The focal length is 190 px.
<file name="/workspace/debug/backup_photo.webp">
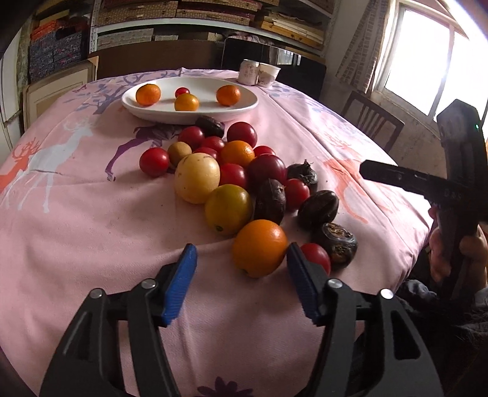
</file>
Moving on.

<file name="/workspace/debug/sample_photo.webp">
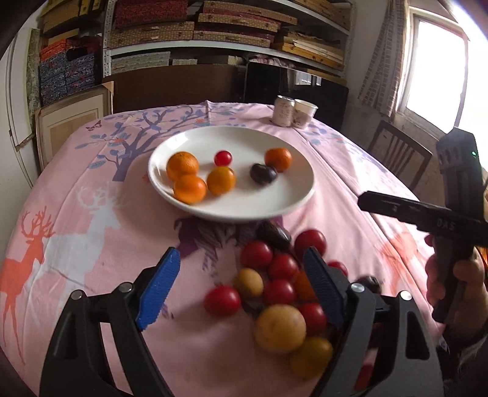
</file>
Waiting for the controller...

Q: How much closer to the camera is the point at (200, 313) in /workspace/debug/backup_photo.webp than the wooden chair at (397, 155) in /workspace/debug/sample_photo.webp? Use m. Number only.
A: 0.615
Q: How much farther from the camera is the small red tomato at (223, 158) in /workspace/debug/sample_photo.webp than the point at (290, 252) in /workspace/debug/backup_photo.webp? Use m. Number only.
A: 0.185
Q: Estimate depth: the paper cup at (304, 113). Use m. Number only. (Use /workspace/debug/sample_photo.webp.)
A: 0.510
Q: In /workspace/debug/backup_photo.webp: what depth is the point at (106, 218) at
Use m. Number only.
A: 0.131
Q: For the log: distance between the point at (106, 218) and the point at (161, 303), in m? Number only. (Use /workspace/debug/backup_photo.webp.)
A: 0.109
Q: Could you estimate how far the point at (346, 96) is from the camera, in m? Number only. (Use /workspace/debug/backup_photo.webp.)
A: 1.252
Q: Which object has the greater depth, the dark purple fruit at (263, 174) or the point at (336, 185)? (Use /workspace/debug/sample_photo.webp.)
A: point at (336, 185)
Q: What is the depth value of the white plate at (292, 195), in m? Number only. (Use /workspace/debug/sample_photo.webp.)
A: 0.266
